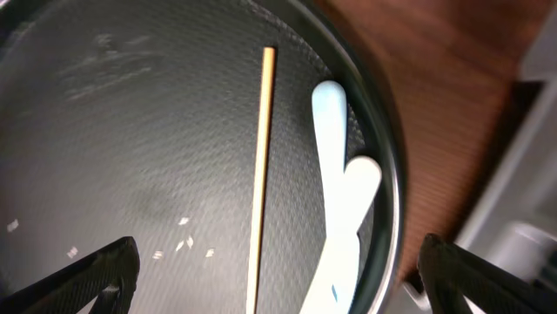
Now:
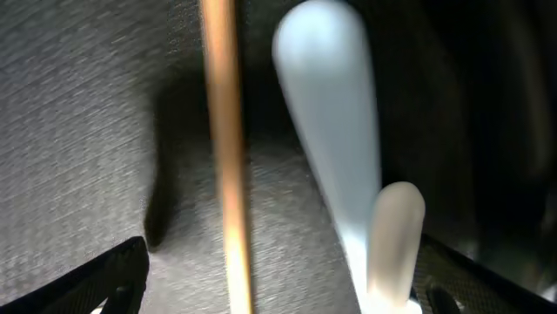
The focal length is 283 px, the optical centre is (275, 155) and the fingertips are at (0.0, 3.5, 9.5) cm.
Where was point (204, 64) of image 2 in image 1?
[259, 104]
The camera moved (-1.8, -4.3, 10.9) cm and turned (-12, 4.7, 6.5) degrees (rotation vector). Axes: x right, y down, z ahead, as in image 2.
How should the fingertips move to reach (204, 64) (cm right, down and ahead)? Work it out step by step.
In image 1: (259, 104)
Lens distortion: small, but the shift is too small to rely on once the turn is undone
Estimated depth ≈ 7.7 cm
Right of the camera = (x − centre x) × depth ÷ focal length = (204 − 275) × 7.7 ÷ 283 = -1.9 cm
Down from the camera = (y − centre y) × depth ÷ focal length = (64 − 155) × 7.7 ÷ 283 = -2.5 cm
From the fingertips = (right, down, depth) − fingertips = (-1.9, -2.5, 7.7) − (0.0, 3.5, 9.5) = (-1.9, -6.0, -1.8) cm
Between the fingers? no
